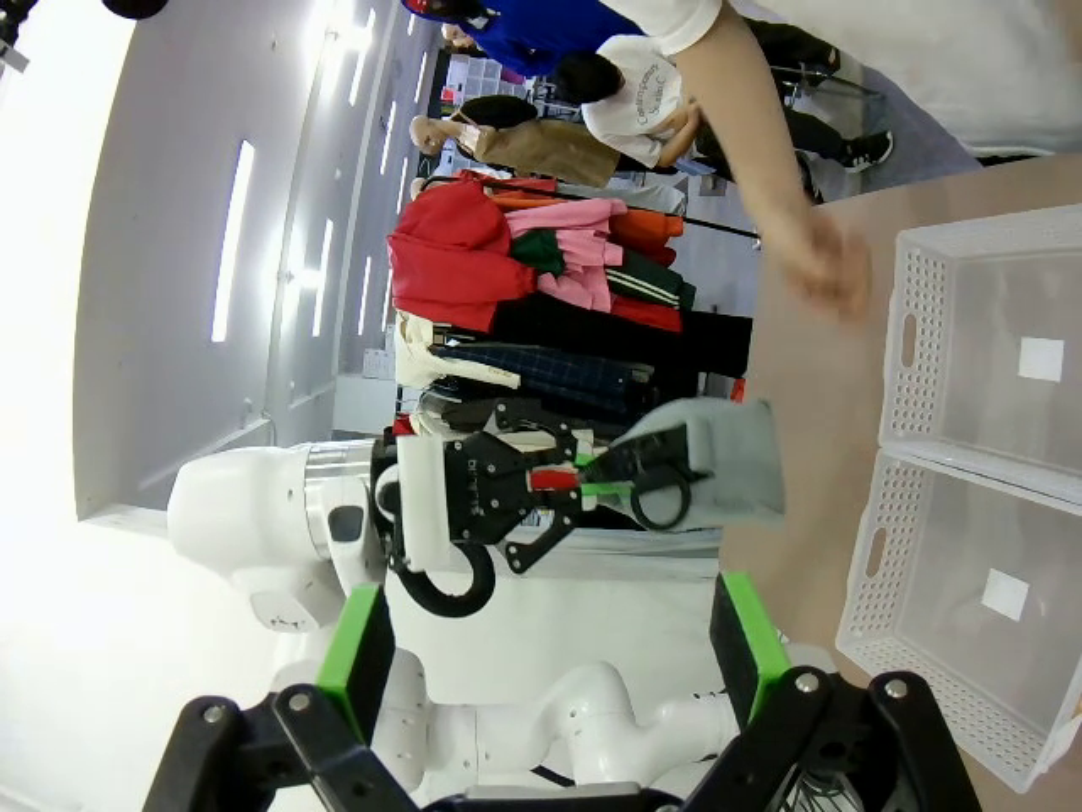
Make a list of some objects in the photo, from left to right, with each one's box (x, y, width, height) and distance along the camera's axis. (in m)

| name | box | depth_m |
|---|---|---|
| red jacket | [387, 183, 149, 149] | 1.778 |
| cream garment | [394, 311, 127, 78] | 1.956 |
| mannequin | [411, 115, 213, 73] | 2.855 |
| dark plaid garment | [431, 345, 201, 69] | 1.907 |
| pink garment | [505, 198, 122, 115] | 1.791 |
| black sneaker | [803, 49, 39, 41] | 1.934 |
| white plastic basket | [837, 453, 245, 339] | 0.476 |
| black sneaker | [839, 130, 55, 44] | 1.709 |
| white plastic basket | [881, 205, 201, 301] | 0.477 |

